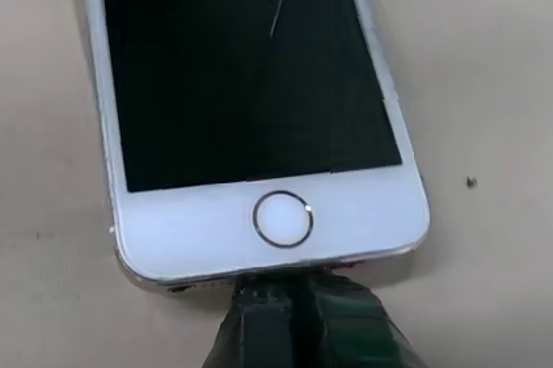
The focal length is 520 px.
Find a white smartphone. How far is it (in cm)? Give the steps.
Location: (260, 148)
Endpoints: (100, 115), (386, 69)
Span in the image = √((386 − 100)² + (115 − 69)²) = 290 px
Physical span ≈ 5.6 cm
Distance = focal length × physical span / span in the image = 520 × 5.6 / 290 = 10.0 cm
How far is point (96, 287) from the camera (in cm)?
10.0
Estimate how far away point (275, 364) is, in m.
0.063
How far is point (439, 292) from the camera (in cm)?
10.6
